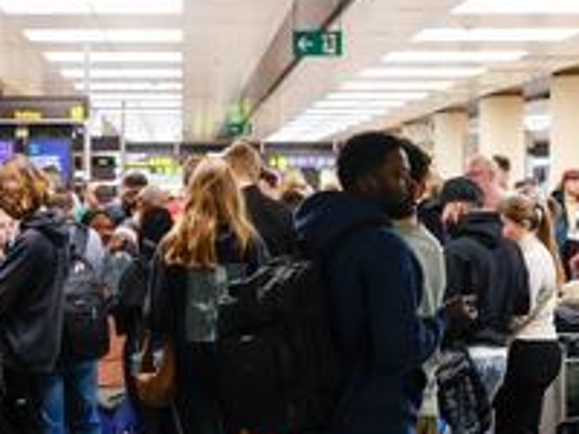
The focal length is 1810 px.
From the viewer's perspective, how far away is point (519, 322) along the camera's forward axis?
8.51 meters

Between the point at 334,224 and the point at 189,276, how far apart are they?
6.48ft

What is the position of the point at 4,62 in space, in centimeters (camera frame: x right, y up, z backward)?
(-451, 245, -2849)

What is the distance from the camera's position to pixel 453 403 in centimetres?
836

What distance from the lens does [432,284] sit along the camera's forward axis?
5.80 m

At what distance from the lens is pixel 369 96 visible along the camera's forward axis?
3817 cm

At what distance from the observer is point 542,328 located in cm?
866

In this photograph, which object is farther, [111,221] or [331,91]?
[331,91]

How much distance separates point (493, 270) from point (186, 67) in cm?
2253

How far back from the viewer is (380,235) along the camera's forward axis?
5322 millimetres

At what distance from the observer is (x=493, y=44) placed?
25249 millimetres

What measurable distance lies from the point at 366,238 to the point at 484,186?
467 centimetres

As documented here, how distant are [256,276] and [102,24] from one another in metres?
17.2

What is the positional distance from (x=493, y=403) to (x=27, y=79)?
85.9 ft

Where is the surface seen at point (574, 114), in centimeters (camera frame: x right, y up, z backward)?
(512, 185, -3254)

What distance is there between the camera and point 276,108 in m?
44.8

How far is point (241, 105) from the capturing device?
145 feet

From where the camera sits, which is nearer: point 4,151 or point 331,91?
point 4,151

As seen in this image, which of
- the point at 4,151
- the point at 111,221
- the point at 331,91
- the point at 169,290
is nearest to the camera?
the point at 169,290

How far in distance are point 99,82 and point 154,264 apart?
89.0 feet

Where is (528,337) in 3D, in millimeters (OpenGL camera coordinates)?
(1139, -573, -8641)

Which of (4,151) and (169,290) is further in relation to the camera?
(4,151)

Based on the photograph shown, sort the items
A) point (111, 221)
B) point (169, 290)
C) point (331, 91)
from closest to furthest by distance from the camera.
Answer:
point (169, 290), point (111, 221), point (331, 91)
